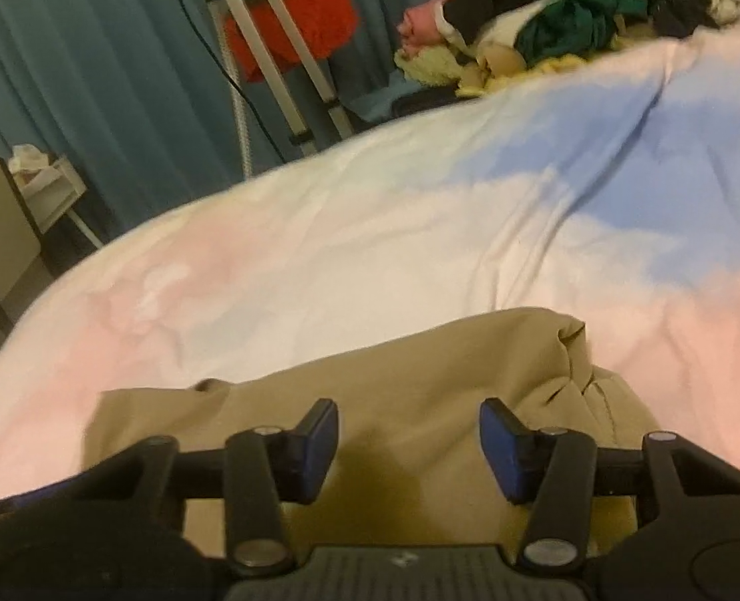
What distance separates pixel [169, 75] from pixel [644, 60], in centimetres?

~146.9 centimetres.

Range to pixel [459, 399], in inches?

~6.4 inches.

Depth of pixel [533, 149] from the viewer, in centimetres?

~31.0 centimetres.

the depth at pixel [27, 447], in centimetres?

~33.5 centimetres.

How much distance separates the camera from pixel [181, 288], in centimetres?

~41.6 centimetres.

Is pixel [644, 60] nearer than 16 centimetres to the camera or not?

No.

